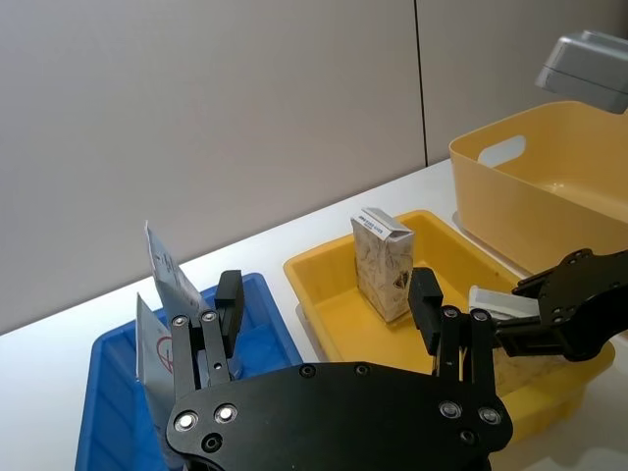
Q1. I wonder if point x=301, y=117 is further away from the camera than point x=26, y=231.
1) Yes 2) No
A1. 1

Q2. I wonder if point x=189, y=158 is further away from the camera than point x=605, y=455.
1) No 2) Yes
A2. 2

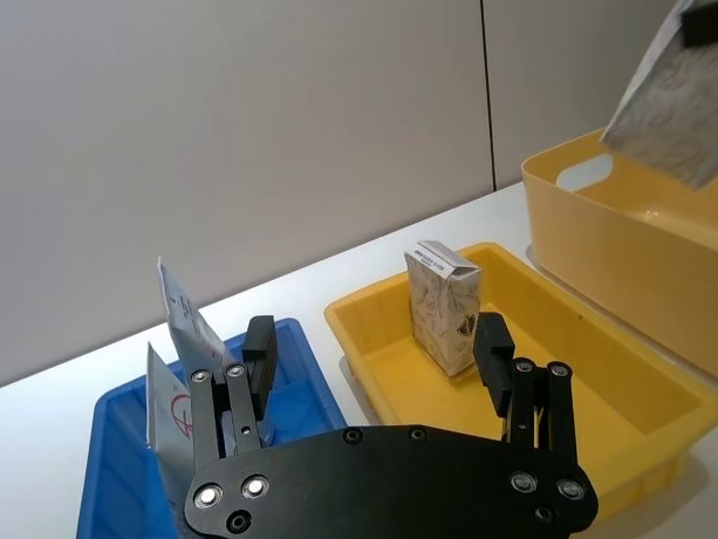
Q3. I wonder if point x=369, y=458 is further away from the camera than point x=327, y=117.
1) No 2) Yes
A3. 1

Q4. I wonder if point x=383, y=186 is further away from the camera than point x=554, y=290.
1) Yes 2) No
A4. 1

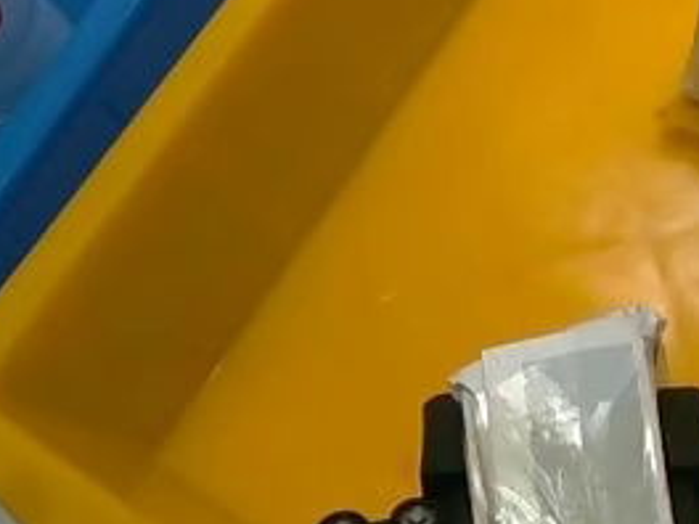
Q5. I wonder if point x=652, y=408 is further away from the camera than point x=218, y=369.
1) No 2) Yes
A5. 1

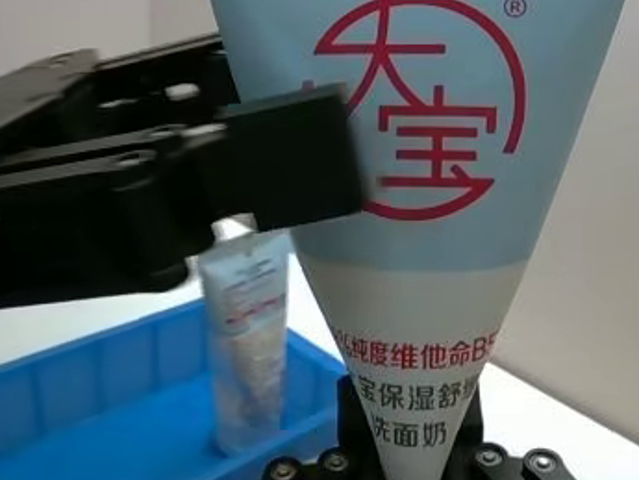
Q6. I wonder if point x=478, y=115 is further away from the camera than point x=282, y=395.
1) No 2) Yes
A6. 1

